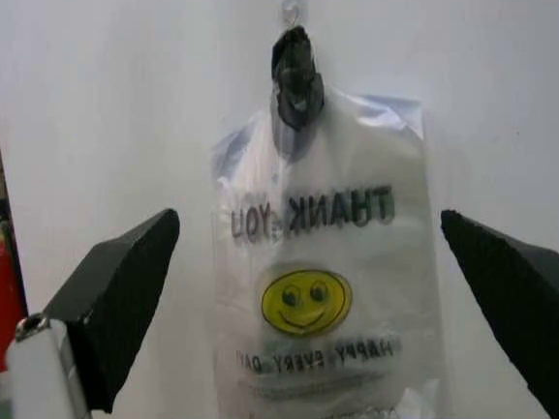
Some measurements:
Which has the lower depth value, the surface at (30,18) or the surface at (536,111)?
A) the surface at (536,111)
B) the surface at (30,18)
A
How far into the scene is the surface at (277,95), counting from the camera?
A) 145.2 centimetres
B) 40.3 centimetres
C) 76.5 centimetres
B
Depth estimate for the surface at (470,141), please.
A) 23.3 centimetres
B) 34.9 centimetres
B
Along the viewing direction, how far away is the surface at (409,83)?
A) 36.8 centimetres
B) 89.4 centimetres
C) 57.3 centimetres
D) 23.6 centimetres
A
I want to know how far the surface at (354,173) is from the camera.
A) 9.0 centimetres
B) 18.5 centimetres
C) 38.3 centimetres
C
